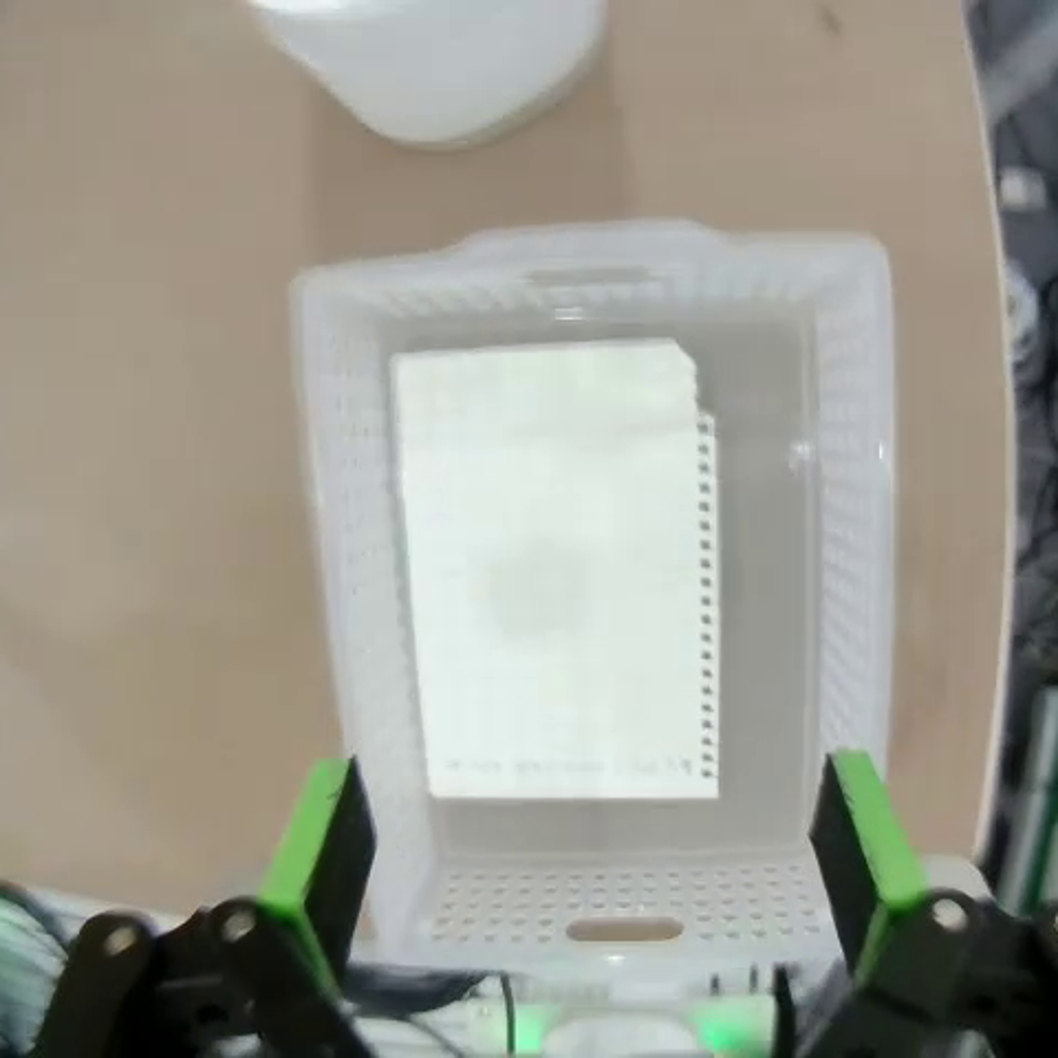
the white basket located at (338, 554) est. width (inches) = 8.3
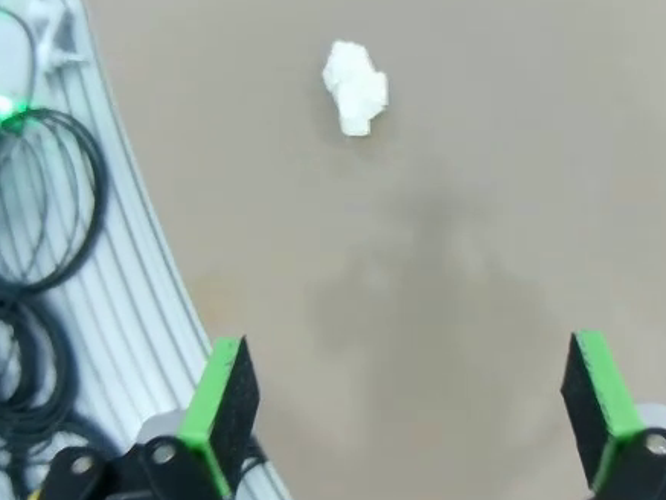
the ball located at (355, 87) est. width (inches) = 1.7
